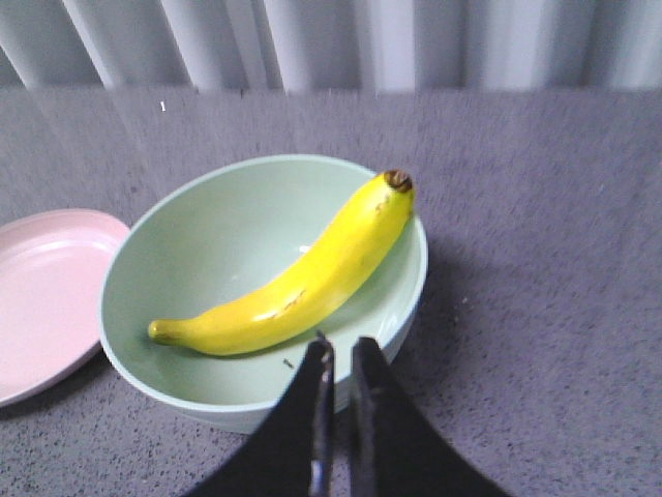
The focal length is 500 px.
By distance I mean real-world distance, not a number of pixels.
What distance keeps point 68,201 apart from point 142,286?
0.838 feet

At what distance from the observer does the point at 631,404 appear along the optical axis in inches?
11.95

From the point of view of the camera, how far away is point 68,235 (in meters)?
0.471

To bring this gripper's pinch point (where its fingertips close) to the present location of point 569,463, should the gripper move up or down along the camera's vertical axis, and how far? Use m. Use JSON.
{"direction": "down", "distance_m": 0.094}

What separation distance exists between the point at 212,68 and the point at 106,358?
40.9cm

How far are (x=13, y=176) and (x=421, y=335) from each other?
49.9 centimetres

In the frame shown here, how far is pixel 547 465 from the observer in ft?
0.938

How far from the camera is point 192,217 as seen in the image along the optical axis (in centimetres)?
36.5

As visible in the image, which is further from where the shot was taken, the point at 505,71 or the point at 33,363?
the point at 505,71

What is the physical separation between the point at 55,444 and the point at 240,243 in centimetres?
18.0

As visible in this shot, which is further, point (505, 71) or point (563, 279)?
point (505, 71)

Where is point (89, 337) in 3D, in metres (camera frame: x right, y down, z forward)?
(-0.186, 0.075, 0.387)

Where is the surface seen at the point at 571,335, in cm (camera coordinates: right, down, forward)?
(15.8, 6.6, 34.1)

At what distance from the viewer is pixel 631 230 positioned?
400 mm

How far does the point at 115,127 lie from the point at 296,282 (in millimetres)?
412

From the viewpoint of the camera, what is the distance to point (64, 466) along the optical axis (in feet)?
1.064

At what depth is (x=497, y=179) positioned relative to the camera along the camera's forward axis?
464mm

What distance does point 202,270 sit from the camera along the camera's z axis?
0.374 metres

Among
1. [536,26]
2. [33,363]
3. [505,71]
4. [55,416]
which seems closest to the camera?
[55,416]

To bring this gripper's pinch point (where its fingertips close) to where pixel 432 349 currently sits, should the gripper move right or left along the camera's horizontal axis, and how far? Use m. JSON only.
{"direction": "right", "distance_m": 0.066}

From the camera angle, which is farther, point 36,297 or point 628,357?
point 36,297

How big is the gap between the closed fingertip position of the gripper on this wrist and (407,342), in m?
0.246

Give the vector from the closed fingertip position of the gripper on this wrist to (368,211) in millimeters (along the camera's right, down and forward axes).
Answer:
(19, -47, 184)

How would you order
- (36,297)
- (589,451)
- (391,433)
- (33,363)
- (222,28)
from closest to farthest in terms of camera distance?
1. (391,433)
2. (589,451)
3. (33,363)
4. (36,297)
5. (222,28)

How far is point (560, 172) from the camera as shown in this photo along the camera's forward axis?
0.459m

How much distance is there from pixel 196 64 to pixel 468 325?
485mm

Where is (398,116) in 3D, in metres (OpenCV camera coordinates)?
(0.070, -0.133, 0.559)
